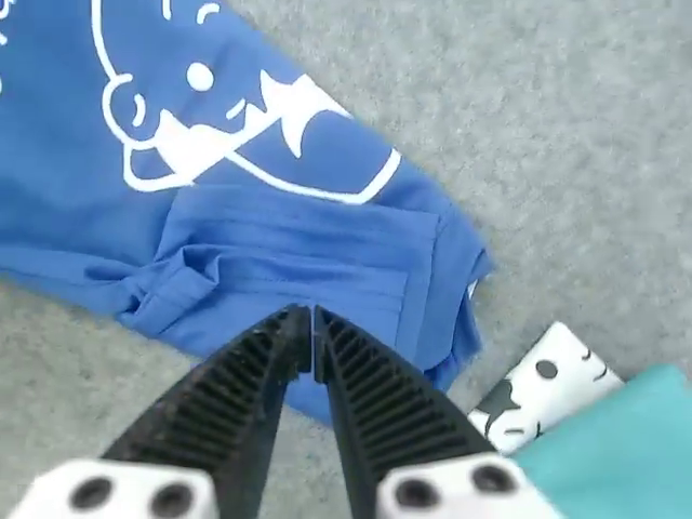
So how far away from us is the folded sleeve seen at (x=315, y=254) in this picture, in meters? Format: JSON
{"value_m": 0.212}
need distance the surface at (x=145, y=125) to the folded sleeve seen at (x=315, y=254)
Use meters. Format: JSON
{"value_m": 0.089}
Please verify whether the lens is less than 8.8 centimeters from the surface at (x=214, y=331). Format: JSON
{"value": false}
